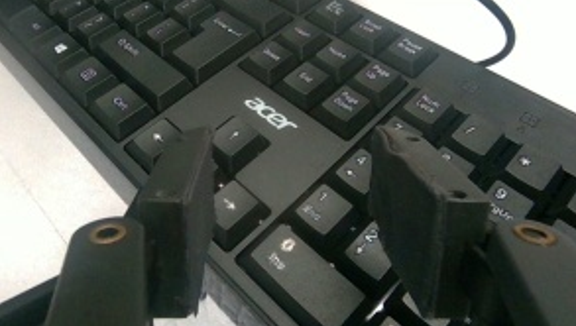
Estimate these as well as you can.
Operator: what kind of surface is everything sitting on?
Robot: It's sitting on a plain, white or light-coloured surface.
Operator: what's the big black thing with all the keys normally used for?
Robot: It's used for typing text and commands into a computer.
Operator: What's the range from the camera to pixel (211, 293), in inches? Return JSON.
Robot: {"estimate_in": 5.4}
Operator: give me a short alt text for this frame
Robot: Two dark gripper fingers reach over a black computer keyboard.
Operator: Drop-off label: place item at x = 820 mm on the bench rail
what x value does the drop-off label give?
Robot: 820 mm
Operator: Depth to pixel (460, 297), please. (Unit: inches) Return JSON.
Robot: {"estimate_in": 3.0}
Operator: Of the keyboard located at (213, 30) and pixel (130, 250), which lies nearer to the camera? Return JSON.
Robot: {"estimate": "pixel (130, 250)"}
